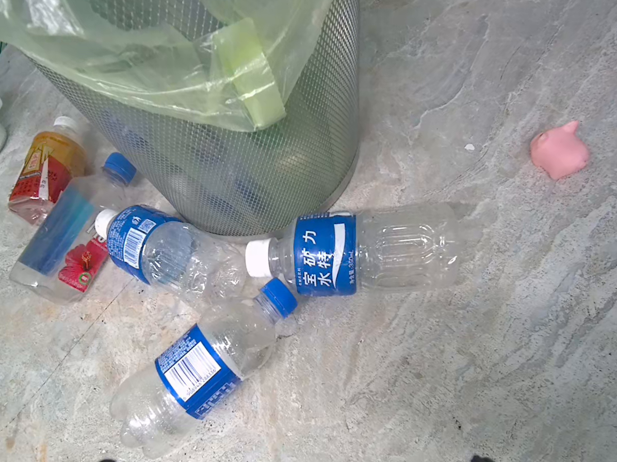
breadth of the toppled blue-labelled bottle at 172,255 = 0.06 meters
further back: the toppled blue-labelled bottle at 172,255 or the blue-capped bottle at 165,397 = the toppled blue-labelled bottle
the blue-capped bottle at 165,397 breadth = 0.05 meters
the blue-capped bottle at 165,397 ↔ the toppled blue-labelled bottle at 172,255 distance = 0.11 meters
